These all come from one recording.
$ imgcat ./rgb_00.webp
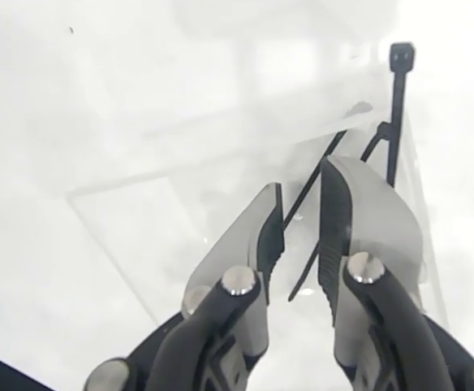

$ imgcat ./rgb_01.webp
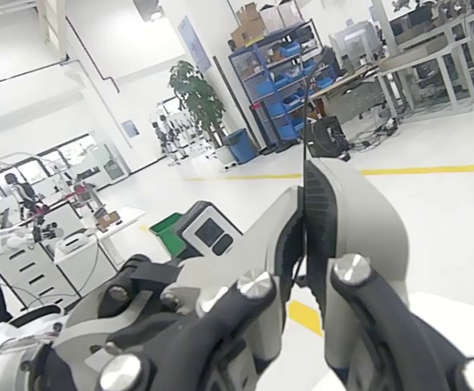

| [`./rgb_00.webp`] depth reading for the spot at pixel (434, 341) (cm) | 6.9 |
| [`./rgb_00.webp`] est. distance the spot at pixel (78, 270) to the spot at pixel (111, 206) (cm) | 4.9 |
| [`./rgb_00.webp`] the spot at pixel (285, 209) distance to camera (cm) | 13.9 |
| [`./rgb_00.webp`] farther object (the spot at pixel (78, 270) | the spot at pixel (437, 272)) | spot at pixel (78, 270) |
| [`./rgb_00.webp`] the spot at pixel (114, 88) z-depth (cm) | 13.6 |
